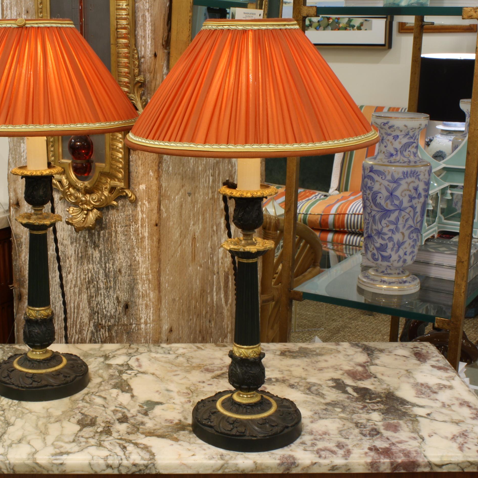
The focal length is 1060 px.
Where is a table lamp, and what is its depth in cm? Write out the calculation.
Position in the image: (250, 126)
Endpoints: (246, 448), (253, 22)
Span in the image = √((253 - 246)² + (448 - 22)²) = 426 px
True span ≈ 62.1 cm
Depth = focal length · true span / span in the image = 1060 · 62.1 / 426 = 154.5 cm
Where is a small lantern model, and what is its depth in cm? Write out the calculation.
Position in the image: (457, 192)
Endpoints: (467, 139), (473, 235)
Span in the image = √((473 - 467)² + (235 - 139)²) = 96 px
True span ≈ 20.5 cm
Depth = focal length · true span / span in the image = 1060 · 20.5 / 96 = 226.4 cm
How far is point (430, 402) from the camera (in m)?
1.80
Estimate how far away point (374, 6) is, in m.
2.08
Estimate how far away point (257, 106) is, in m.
1.50
